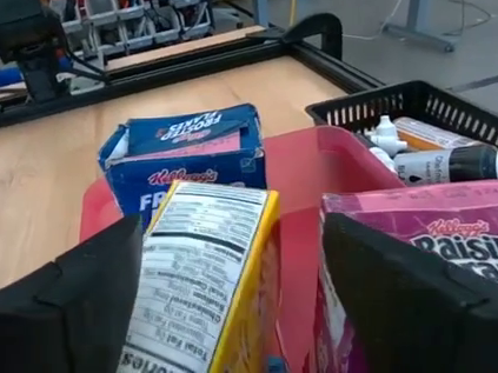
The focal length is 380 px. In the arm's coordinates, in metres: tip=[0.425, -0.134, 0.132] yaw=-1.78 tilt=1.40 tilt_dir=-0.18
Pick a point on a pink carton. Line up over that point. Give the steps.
Pink carton: pixel (458, 248)
Going straight down, the gripper lands at: (238, 264)
Gap right in the image ~ 0.062 m
Gap up in the image ~ -0.006 m (measured parallel to the ground, though from here the point appears above the landing spot)
Image right, in the arm's axes = (cos(yaw), sin(yaw)) = (cos(-1.78), sin(-1.78)) = (-0.208, -0.978)
Image up, in the arm's axes = (-sin(yaw), cos(yaw)) = (0.978, -0.208)
Move = gap right * image right + gap up * image up = 0.062 * (-0.208, -0.978) + (-0.006) * (0.978, -0.208) = (-0.019, -0.059) m
New position = tip + move = (0.425, -0.134) + (-0.019, -0.059) = (0.406, -0.193) m
Length of the move = sqrt((-0.019)**2 + (-0.059)**2) = 0.062 m
Already lined up (within 0.02 m)? 0.062 >= 0.02, so no
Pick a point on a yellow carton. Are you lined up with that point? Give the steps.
Yellow carton: pixel (193, 279)
Going straight down, the gripper lands at: (238, 264)
Gap right in the image ~ -0.013 m
Gap up in the image ~ -0.006 m
Image right, in the arm's axes = (cos(yaw), sin(yaw)) = (cos(-1.78), sin(-1.78)) = (-0.208, -0.978)
Image up, in the arm's axes = (-sin(yaw), cos(yaw)) = (0.978, -0.208)
Move = gap right * image right + gap up * image up = -0.013 * (-0.208, -0.978) + (-0.006) * (0.978, -0.208) = (-0.003, 0.014) m
New position = tip + move = (0.425, -0.134) + (-0.003, 0.014) = (0.422, -0.120) m
Length of the move = sqrt((-0.003)**2 + 0.014**2) = 0.014 m
Lined up (within 0.02 m)? 0.014 < 0.02, so yes
